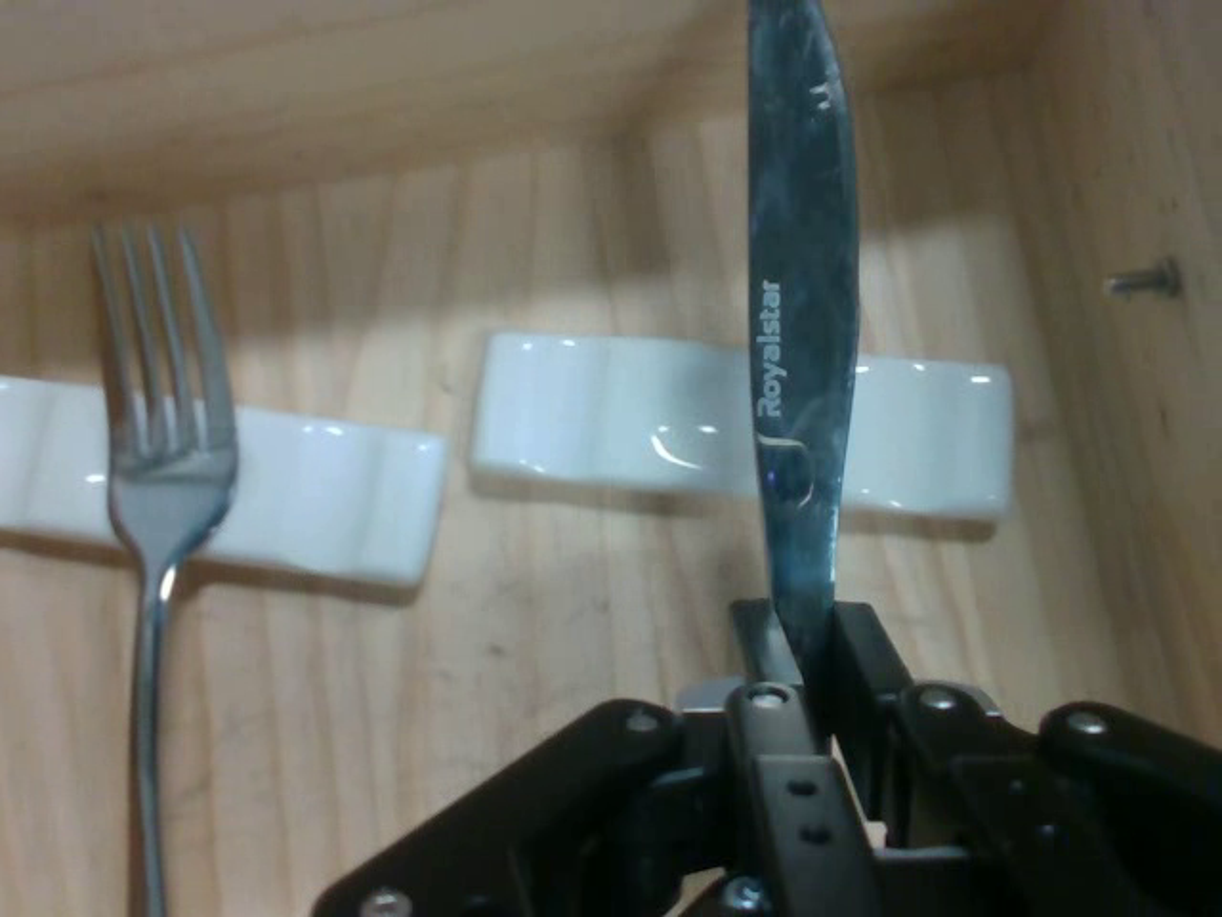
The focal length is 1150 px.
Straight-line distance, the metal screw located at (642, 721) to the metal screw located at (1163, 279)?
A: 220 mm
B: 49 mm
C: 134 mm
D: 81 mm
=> C
